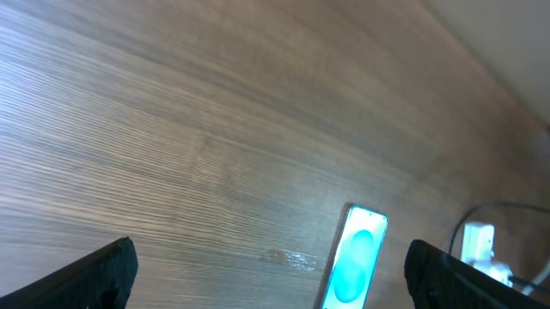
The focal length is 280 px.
Question: Give me the side offset to the phone near [359, 236], measured from the fingertips.
Answer: 0.105m right, more or less.

Question: if the hand moves 0.1m straight ahead, does it still fall short of the phone near [359, 236]
(yes/no)
Answer: Yes

